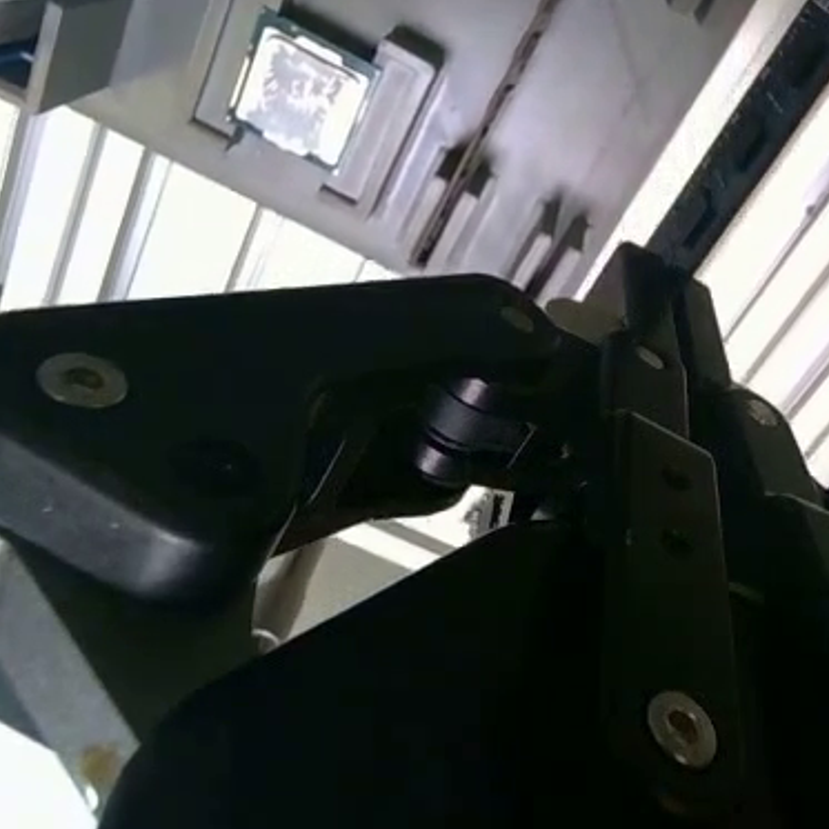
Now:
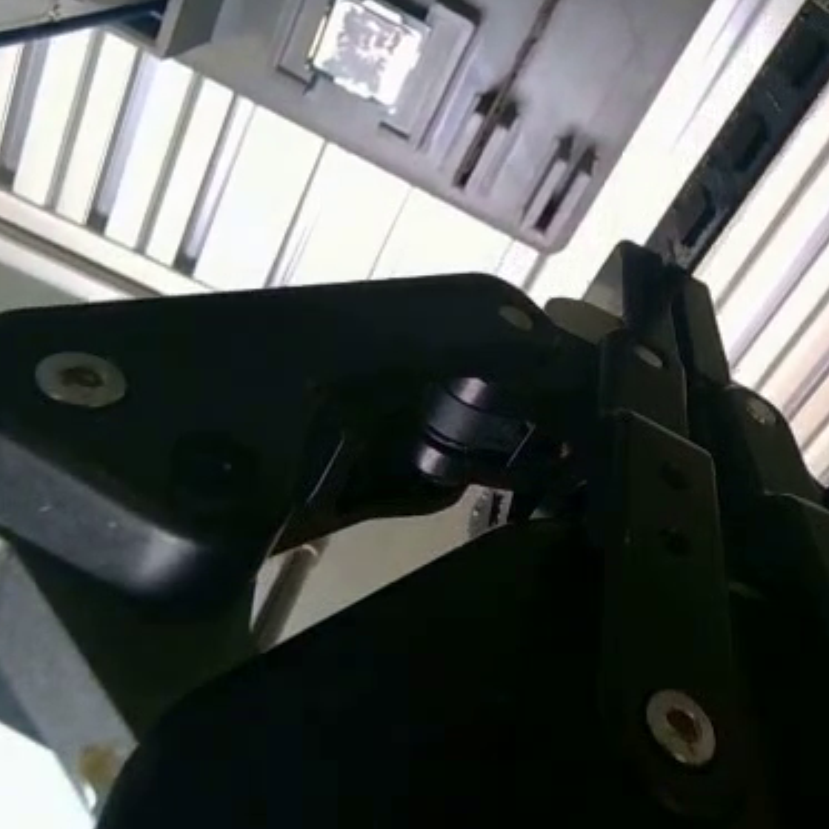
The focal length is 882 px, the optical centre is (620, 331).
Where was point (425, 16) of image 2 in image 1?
[373, 57]
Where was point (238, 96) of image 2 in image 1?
[150, 153]
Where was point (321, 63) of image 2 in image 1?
[245, 114]
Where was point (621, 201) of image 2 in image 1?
hidden
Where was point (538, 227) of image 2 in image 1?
hidden
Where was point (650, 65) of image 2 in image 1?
[655, 115]
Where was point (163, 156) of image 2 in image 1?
[62, 222]
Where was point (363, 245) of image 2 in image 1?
hidden
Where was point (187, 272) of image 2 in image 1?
hidden
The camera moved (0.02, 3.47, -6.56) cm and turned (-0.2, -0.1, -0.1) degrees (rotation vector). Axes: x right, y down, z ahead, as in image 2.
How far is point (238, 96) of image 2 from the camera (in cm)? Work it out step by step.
Same point in image 1: (150, 153)
Lens distortion: small
Corrected for the turn = (150, 153) rotated by (0.2, 0.1, 0.1) degrees = (152, 149)
Disparity in x = 152 − 238 = -86 px
Pixels from centre = 152 − 620 = -468 px
Depth = (focal length × move right − pixels from centre × move ahead) / disparity = (882 × 0.02 − (-468) × (-6.56)) / (-86) = (17.64 − 3070.08) / (-86) = -3052.44 / (-86) = 35.5 cm
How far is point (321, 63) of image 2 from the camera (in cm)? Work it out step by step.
Same point in image 1: (245, 114)
Lens distortion: small
Corrected for the turn = (245, 114) rotated by (0.2, 0.1, 0.1) degrees = (247, 110)
Disparity in x = 247 − 321 = -74 px
Pixels from centre = 247 − 620 = -373 px
Depth = (focal length × move right − pixels from centre × move ahead) / disparity = (882 × 0.02 − (-373) × (-6.56)) / (-74) = (17.64 − 2446.88) / (-74) = -2429.24 / (-74) = 32.8 cm
